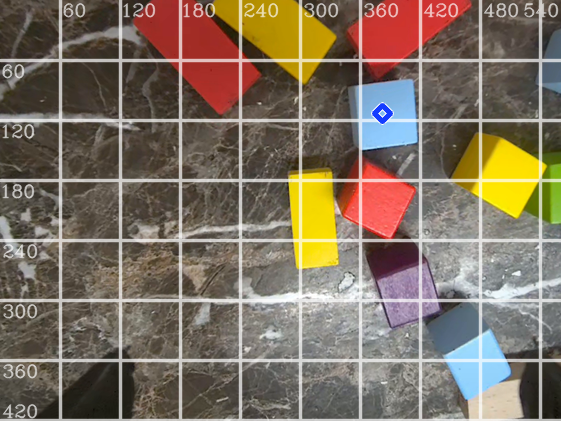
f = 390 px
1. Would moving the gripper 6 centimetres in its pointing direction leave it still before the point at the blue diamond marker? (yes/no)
yes
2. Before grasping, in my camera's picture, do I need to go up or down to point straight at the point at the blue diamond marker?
up
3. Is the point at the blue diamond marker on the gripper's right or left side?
right
